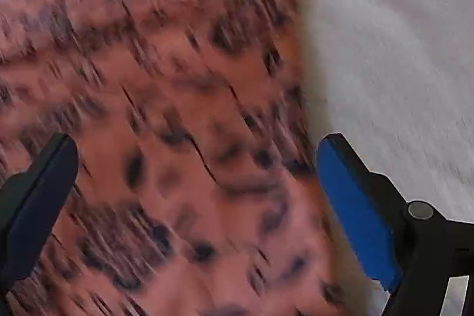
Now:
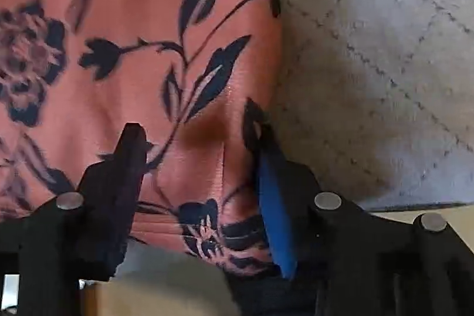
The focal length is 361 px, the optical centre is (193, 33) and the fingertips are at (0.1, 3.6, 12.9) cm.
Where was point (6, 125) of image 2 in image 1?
[108, 289]
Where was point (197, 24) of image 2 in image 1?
[274, 237]
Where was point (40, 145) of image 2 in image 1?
[143, 307]
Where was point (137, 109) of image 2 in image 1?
[231, 288]
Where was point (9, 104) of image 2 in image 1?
[112, 275]
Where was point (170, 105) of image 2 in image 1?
[257, 287]
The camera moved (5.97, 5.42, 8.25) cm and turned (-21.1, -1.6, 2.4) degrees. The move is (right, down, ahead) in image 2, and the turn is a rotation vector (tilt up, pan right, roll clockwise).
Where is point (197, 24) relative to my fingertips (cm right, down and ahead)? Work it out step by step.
Same point in image 1: (274, 237)
Lens distortion: too large to triangulate
Estimated depth ≈ 13.9 cm
Right of the camera = (x - centre x) * depth / focal length = (197 - 193) * 13.9 / 361 = 0.2 cm
Down from the camera = (y - centre y) * depth / focal length = (24 - 33) * 13.9 / 361 = -0.3 cm
Offset = (right, down, depth) - fingertips = (0.2, -0.3, 13.9) - (0.1, 3.6, 12.9) = (0.1, -3.9, 1.0) cm
Between the fingers? no
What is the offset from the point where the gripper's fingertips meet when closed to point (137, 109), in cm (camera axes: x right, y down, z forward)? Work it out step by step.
Same point in image 1: (231, 288)
Lens distortion: too large to triangulate
Estimated depth ≈ 14.2 cm
Right of the camera = (x - centre x) * depth / focal length = (137 - 193) * 14.2 / 361 = -2.2 cm
Down from the camera = (y - centre y) * depth / focal length = (109 - 33) * 14.2 / 361 = 3.0 cm
Offset = (right, down, depth) - fingertips = (-2.2, 3.0, 14.2) - (0.1, 3.6, 12.9) = (-2.3, -0.6, 1.3) cm
Between the fingers? maybe
